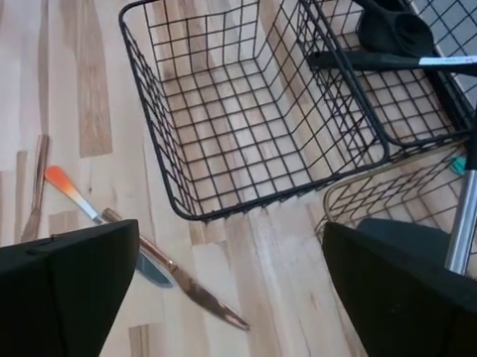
Express, in the camera's frame, the shift needed to bring the thin copper-handled utensil located at [200, 296] to the location of the metal shaft located at [470, 202]: left/right, up/down, forward/back.
[A] left: 26.8 cm, then up: 11.6 cm, then back: 6.7 cm
[B] left: 26.8 cm, then down: 11.6 cm, then back: 6.7 cm
[C] right: 26.8 cm, then down: 11.6 cm, then back: 6.7 cm
[D] right: 26.8 cm, then up: 11.6 cm, then back: 6.7 cm
[D] right: 26.8 cm, then up: 11.6 cm, then back: 6.7 cm
Choose left or right: where is the copper handle located at [109, 214] relative to the gripper in the picture?
[A] right
[B] left
[B] left
Assuming the thin copper-handled utensil located at [200, 296] stays put, should the copper handle located at [109, 214] be carried down or up in the picture to reach it?
[A] down
[B] up
[A] down
